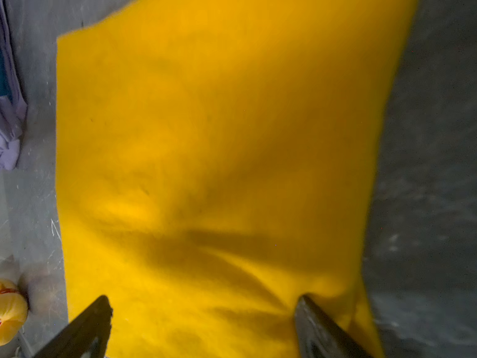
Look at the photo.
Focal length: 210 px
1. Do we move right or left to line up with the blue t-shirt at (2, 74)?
Left.
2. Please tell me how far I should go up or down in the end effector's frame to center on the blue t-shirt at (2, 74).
3.5 inches up.
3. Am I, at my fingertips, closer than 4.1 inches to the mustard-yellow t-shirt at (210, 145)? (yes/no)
Yes.
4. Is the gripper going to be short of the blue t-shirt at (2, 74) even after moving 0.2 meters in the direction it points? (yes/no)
Yes.
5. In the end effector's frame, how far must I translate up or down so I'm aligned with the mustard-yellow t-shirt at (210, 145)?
2.3 inches up.
